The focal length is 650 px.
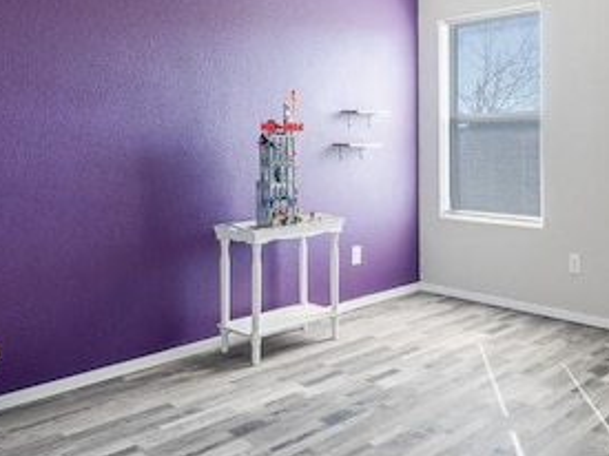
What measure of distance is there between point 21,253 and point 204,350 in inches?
44.3

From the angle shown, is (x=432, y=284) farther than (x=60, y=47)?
Yes

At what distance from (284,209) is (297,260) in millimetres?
586

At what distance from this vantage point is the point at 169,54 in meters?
3.70

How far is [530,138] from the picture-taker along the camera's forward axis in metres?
4.30

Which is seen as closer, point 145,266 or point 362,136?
point 145,266

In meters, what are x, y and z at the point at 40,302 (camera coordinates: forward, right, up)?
(3.48, -1.18, -0.31)

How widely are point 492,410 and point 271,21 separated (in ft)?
8.59

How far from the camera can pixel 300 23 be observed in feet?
13.8

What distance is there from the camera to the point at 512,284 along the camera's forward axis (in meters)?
4.46

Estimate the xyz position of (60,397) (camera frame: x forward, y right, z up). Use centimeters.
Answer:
(350, -108, -75)

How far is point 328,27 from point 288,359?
2.15 meters

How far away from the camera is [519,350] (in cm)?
361

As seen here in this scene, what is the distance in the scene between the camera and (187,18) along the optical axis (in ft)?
12.3

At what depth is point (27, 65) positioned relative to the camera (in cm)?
331

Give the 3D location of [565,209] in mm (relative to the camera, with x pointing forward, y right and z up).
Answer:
(4036, 1710, 114)

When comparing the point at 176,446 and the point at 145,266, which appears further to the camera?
the point at 145,266

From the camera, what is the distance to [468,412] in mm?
2888

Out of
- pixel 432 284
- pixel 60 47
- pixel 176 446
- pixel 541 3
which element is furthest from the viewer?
pixel 432 284

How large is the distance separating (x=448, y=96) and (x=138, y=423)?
3065mm

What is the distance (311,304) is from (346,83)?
1508mm

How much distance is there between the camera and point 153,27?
11.9 feet

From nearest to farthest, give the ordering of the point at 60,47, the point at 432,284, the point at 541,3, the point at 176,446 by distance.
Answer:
the point at 176,446
the point at 60,47
the point at 541,3
the point at 432,284
